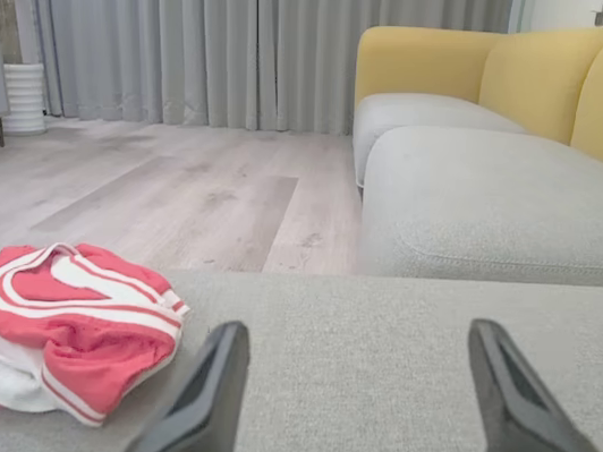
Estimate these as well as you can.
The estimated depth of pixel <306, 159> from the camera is 2.96 m.
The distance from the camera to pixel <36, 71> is 3.17 m.
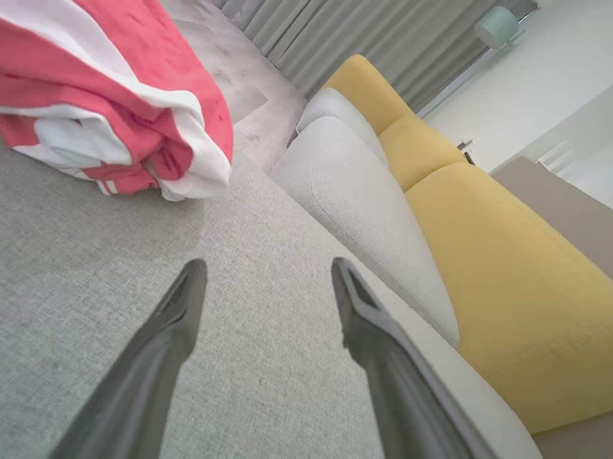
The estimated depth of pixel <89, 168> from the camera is 0.17 m.
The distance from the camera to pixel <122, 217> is 0.19 m.
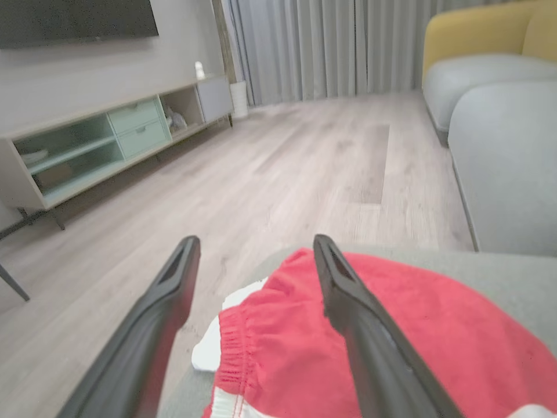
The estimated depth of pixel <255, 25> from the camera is 3.38 m.
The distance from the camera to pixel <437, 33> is 2.31 m.
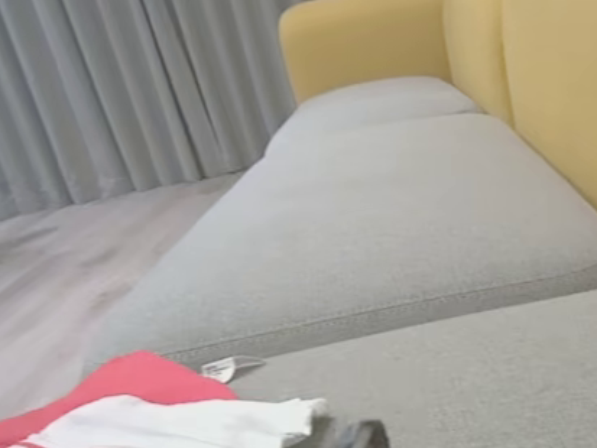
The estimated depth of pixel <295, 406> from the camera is 0.36 m.
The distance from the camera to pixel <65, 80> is 3.92 m.
